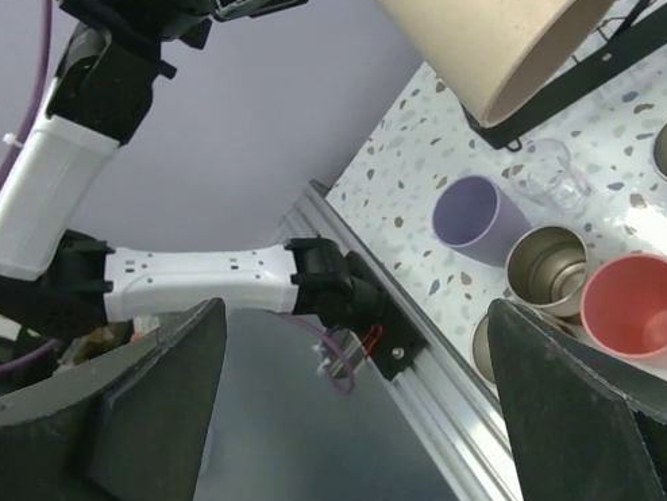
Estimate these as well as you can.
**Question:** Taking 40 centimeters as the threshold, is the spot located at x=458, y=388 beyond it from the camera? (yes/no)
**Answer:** Yes

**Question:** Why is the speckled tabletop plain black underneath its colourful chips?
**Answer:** The tabletop isn't black; its background is white, with scattered coloured chips.

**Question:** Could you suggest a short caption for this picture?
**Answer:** Robot arm beside a table of assorted cups

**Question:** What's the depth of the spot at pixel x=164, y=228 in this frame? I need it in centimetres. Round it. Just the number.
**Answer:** 85

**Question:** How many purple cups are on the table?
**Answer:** Just one

